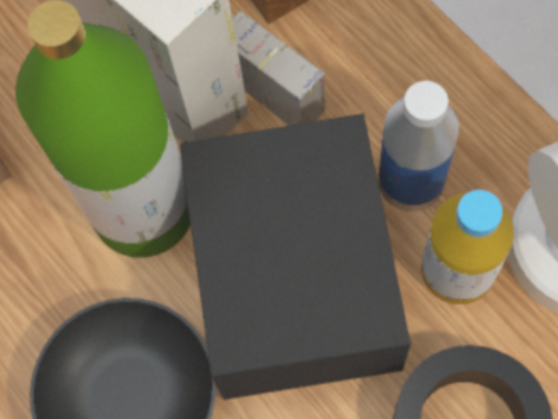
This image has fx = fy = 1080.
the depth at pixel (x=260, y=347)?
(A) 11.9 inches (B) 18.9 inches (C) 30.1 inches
(C) 30.1 inches

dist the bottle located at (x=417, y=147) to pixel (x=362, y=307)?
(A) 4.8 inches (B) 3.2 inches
(A) 4.8 inches

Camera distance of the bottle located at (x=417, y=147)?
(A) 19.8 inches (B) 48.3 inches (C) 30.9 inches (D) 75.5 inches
(C) 30.9 inches

